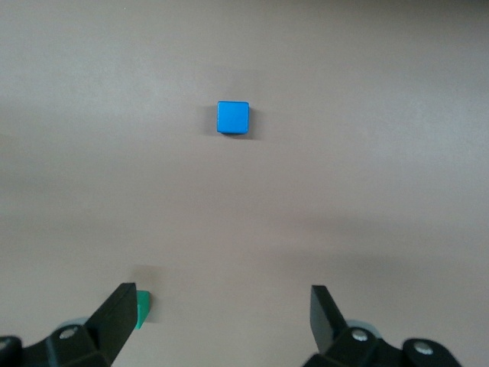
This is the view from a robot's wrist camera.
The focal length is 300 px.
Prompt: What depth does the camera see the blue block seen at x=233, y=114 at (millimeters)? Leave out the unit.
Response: 478

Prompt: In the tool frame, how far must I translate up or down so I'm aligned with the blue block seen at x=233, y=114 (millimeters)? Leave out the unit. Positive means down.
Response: -136

